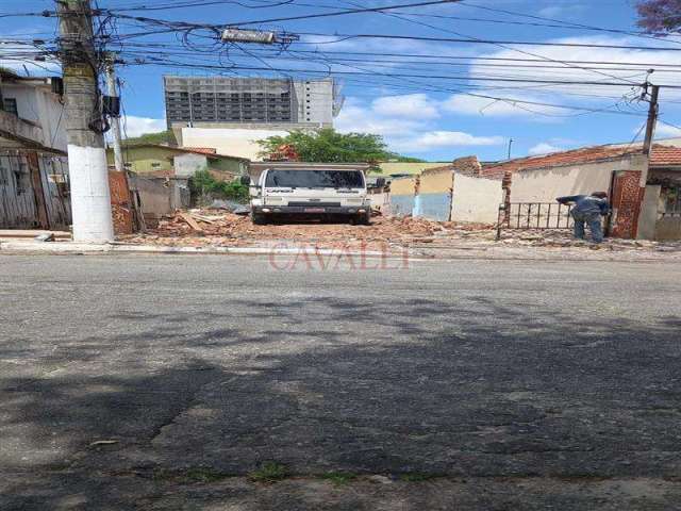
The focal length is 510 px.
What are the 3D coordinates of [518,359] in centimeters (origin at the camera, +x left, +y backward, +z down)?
(-133, -380, 78)

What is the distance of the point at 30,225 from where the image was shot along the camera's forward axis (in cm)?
1582

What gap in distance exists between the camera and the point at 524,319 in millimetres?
5027

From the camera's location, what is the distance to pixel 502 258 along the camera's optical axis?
11.6m

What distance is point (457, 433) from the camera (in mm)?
2629

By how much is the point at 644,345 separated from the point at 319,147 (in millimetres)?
41805

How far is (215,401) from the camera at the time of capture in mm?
2975

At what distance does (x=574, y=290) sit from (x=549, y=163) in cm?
1698

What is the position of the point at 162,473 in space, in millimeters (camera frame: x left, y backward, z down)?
(780, -2225, 952)

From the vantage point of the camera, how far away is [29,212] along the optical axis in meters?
16.0

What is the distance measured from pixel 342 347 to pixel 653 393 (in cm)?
213

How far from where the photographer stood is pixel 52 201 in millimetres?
16984

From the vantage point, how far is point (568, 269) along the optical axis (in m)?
9.41

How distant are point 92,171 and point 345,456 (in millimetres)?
11042

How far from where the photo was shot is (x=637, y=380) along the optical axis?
11.1 feet

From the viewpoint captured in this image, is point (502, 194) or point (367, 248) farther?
point (502, 194)

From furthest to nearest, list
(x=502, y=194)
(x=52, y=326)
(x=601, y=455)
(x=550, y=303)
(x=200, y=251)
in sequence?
(x=502, y=194) > (x=200, y=251) > (x=550, y=303) > (x=52, y=326) > (x=601, y=455)

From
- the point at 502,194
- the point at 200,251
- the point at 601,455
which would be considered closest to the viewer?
the point at 601,455

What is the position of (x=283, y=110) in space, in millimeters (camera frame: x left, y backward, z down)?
(2593, -23156, -6616)

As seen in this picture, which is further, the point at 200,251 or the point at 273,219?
the point at 273,219

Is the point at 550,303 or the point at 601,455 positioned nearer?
the point at 601,455

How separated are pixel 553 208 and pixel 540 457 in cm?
1932

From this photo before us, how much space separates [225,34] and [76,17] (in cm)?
317
